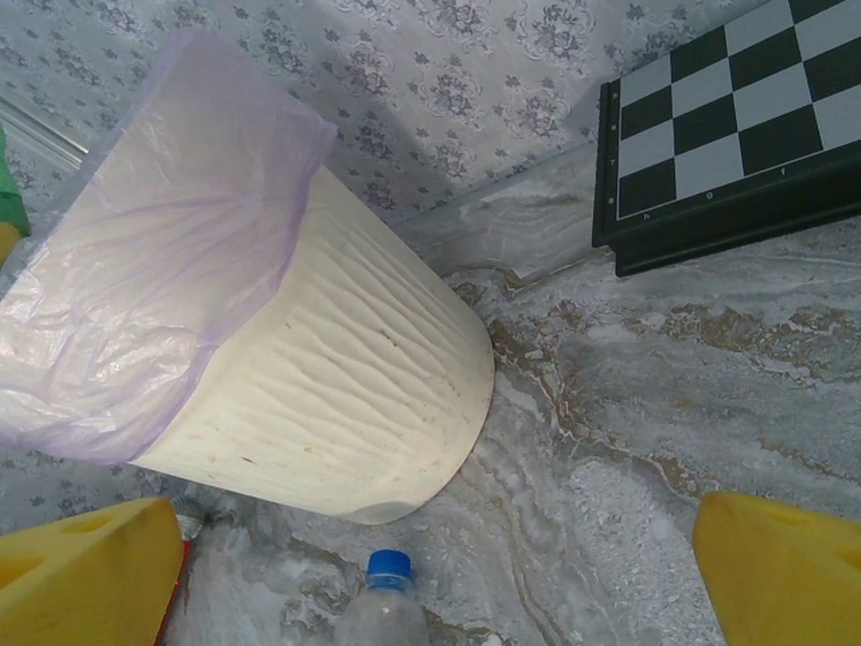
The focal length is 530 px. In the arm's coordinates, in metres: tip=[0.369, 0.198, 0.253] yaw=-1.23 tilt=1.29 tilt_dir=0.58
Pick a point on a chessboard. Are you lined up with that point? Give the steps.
Chessboard: at (732, 128)
Spot straight below the gripper: below the picture
Error right in the picture ≈ 0.105 m
Error up in the picture ≈ 0.284 m
Picture right, in the arm's axes = (cos(yaw), sin(yaw)) = (cos(-1.23), sin(-1.23)) = (0.334, -0.942)
Picture up, in the arm's axes = (-sin(yaw), cos(yaw)) = (0.942, 0.334)
Move = error right · picture right + error up · picture up = 0.105 · (0.334, -0.942) + 0.284 · (0.942, 0.334) = (0.303, -0.004) m
Goal = tip + move = (0.369, 0.198) + (0.303, -0.004) = (0.672, 0.194) m
Distance to move = √(0.303² + (-0.004)²) = 0.303 m
Lined up (within 0.02 m)? 0.303 ≥ 0.02, so no
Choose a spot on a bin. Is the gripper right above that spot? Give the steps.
Bin: at (324, 377)
Spot straight below the gripper: below the picture
Error right in the picture ≈ -0.145 m
Error up in the picture ≈ 0.150 m
Picture right, in the arm's axes = (cos(yaw), sin(yaw)) = (cos(-1.23), sin(-1.23)) = (0.334, -0.942)
Picture up, in the arm's axes = (-sin(yaw), cos(yaw)) = (0.942, 0.334)
Move = error right · picture right + error up · picture up = -0.145 · (0.334, -0.942) + 0.150 · (0.942, 0.334) = (0.093, 0.187) m
Goal = tip + move = (0.369, 0.198) + (0.093, 0.187) = (0.462, 0.385) m
Distance to move = √(0.093² + 0.187²) = 0.209 m
Lined up (within 0.02 m)? 0.209 ≥ 0.02, so no
